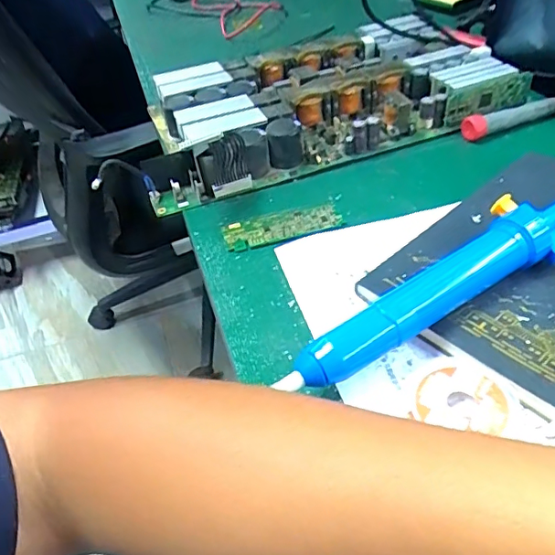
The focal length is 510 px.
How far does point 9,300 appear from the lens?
153.9 centimetres

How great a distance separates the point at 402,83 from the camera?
0.49 meters

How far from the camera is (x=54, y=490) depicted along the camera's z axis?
0.710 ft

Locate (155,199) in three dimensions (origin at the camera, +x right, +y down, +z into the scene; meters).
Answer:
(-0.101, -0.064, 0.421)

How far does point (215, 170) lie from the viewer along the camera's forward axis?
15.85 inches

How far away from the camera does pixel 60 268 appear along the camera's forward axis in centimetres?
161.4

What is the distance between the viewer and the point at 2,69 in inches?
31.55

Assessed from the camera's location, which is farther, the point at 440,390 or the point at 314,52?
the point at 314,52

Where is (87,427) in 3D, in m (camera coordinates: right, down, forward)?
(-0.083, 0.065, 0.222)

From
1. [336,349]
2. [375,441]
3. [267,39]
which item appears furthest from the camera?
[267,39]

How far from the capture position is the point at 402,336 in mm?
269

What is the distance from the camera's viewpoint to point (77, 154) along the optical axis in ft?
2.68

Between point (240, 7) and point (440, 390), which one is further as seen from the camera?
point (240, 7)

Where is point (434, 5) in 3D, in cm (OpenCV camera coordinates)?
(21.2, -36.7, 68.5)

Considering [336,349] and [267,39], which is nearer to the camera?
[336,349]

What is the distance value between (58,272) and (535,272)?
5.052 ft

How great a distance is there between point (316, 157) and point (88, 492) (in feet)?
1.04

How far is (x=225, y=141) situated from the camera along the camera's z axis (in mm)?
389

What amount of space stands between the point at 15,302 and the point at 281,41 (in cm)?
118.9

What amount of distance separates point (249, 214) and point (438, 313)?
0.18 metres

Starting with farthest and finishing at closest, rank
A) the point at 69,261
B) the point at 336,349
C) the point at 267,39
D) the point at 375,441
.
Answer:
the point at 69,261 → the point at 267,39 → the point at 336,349 → the point at 375,441

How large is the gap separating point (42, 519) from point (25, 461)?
0.084 ft

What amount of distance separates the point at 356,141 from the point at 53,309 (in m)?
1.31
